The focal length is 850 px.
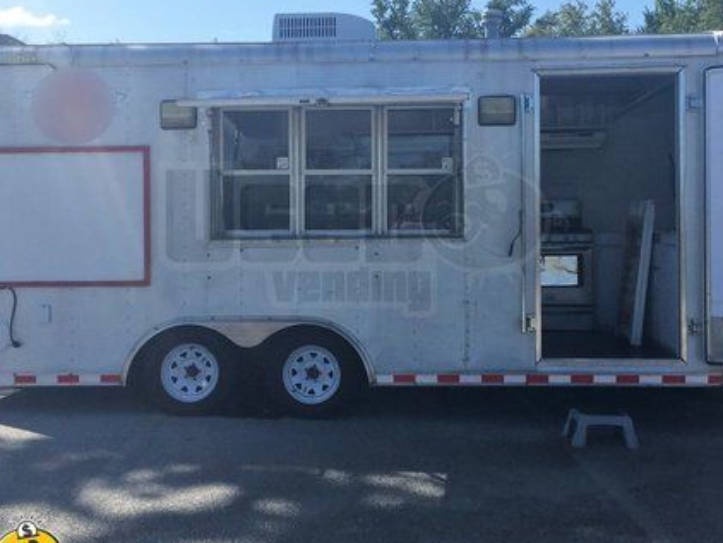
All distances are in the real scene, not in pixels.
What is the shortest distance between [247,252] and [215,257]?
0.25m

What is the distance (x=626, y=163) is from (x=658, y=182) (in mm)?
445

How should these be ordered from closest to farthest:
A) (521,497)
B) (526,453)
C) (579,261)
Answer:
(521,497) → (526,453) → (579,261)

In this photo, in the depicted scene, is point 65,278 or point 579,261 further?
point 579,261

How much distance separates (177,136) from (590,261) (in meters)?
4.29

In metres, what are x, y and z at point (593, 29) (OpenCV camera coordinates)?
(11.24, -11.69, 40.71)

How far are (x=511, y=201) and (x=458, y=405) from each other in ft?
6.40

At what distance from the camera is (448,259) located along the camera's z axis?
6280 millimetres

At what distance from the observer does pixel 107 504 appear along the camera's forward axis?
4.85m

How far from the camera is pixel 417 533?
4.44 m

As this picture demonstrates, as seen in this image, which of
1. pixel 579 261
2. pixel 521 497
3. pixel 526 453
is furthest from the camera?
pixel 579 261

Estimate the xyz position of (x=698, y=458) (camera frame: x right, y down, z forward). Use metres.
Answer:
(2.24, 1.24, 5.73)

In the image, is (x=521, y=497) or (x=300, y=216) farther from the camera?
(x=300, y=216)

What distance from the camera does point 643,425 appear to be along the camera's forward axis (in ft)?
21.6

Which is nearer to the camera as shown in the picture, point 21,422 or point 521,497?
point 521,497

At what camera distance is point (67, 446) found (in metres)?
5.96

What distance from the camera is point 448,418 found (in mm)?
6770

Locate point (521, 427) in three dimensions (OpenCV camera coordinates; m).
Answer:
(1.22, 1.18, 6.54)

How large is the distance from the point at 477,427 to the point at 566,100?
11.2 feet

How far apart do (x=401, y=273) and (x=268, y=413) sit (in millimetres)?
1531

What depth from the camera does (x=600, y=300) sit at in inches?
333

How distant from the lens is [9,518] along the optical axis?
4636 millimetres

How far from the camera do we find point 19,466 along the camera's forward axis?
5501 millimetres
